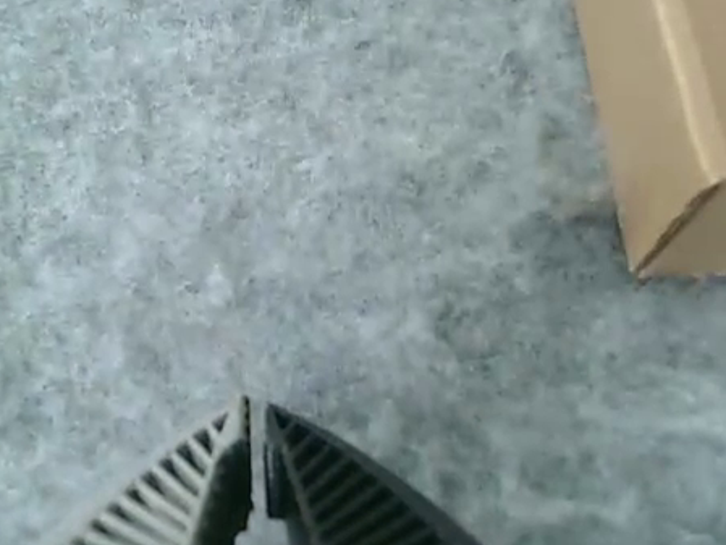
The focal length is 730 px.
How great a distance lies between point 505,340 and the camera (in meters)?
0.163

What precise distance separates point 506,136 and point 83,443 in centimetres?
12.3

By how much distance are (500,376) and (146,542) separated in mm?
92

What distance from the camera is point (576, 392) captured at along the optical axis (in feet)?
0.519

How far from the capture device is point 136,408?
16.0cm

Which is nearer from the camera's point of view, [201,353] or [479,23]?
[201,353]

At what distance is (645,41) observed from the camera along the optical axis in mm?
156

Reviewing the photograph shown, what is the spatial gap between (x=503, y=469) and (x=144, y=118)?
124 mm

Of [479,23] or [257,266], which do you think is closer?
[257,266]

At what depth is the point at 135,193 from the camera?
18.1 cm

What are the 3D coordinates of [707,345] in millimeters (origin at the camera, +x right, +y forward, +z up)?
(74, 162, -16)

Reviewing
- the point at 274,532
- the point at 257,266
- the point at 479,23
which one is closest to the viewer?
the point at 274,532

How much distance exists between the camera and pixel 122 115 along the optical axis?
191 mm

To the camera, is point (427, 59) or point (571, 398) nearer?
point (571, 398)

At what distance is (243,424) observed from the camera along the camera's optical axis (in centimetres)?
12.0

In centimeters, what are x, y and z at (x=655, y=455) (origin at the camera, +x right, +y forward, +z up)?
(6.0, 15.3, -3.8)

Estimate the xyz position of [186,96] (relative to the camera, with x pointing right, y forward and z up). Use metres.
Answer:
(-0.046, 0.192, 0.046)

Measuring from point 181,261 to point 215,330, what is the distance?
20 mm

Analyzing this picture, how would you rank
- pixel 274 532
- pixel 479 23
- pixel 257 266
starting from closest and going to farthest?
1. pixel 274 532
2. pixel 257 266
3. pixel 479 23

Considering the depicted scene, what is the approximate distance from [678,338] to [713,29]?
0.086 meters

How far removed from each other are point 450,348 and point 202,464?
7.1 cm

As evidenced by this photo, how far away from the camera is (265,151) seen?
184 millimetres

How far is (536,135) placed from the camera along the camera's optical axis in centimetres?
18.4
